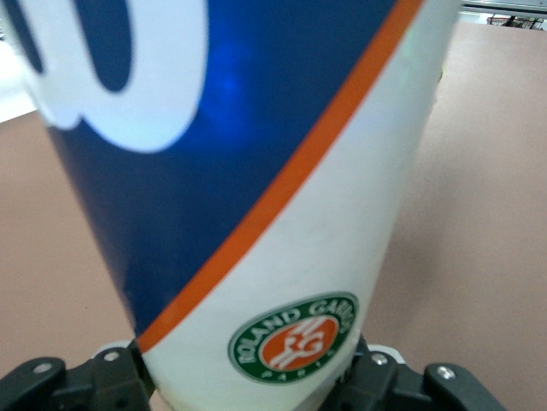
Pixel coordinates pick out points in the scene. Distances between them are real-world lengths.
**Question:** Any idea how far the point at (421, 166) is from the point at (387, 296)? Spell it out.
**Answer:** one hundred eighty-one millimetres

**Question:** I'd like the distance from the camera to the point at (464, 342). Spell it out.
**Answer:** two hundred one millimetres

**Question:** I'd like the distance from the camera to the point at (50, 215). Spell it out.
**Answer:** two hundred eighty millimetres

